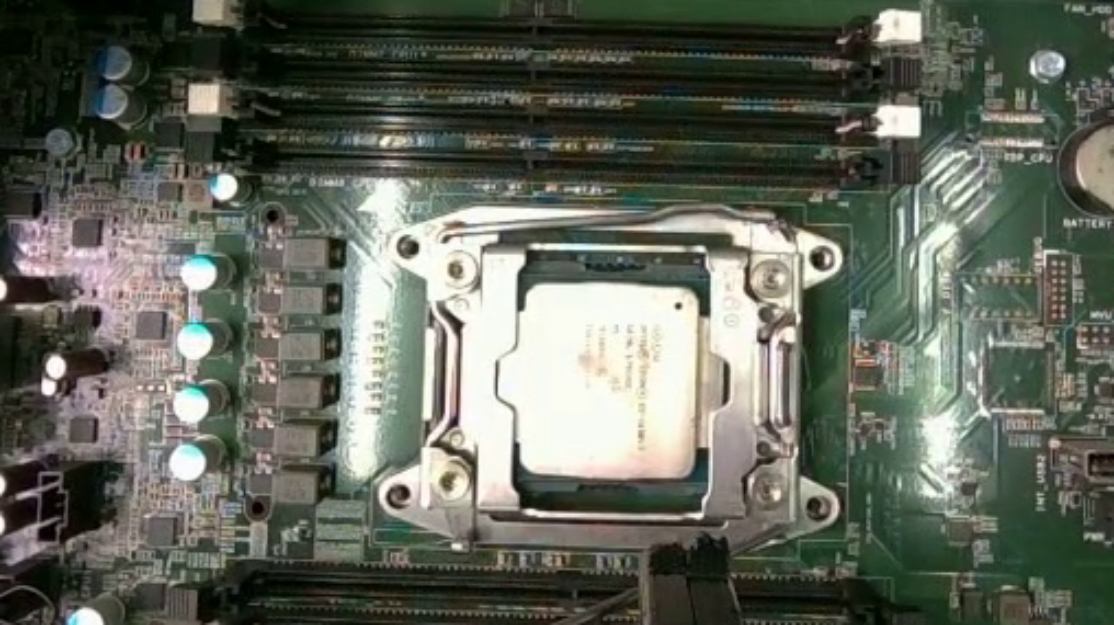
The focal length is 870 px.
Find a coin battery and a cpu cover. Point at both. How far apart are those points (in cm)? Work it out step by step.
Coin battery: at (1112, 163), depth: about 19.4 cm
Cpu cover: at (770, 351), depth: about 19.1 cm
Gap across the image: about 8.8 cm
Depth gap = 19.4 - 19.1 = 0.3 cm
Total distance = sqrt(gap across the image^2 + depth gap^2) = sqrt(8.8^2 + 0.3^2) = 8.8 cm
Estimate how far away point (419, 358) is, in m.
0.196
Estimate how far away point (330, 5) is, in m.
0.201
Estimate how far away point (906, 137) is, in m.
0.183
